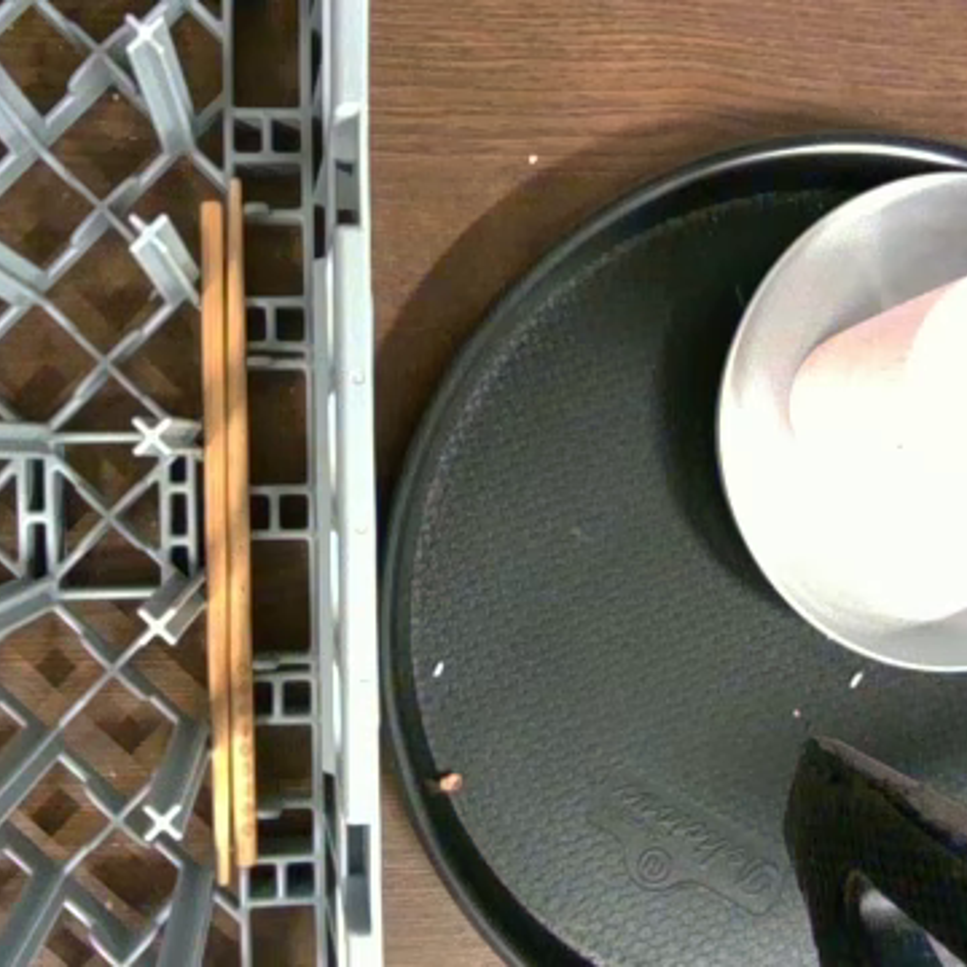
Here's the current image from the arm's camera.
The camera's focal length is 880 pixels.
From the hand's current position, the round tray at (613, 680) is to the right.
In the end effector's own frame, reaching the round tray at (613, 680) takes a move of 9.6 cm right, 14.5 cm down and 20.0 cm forward.
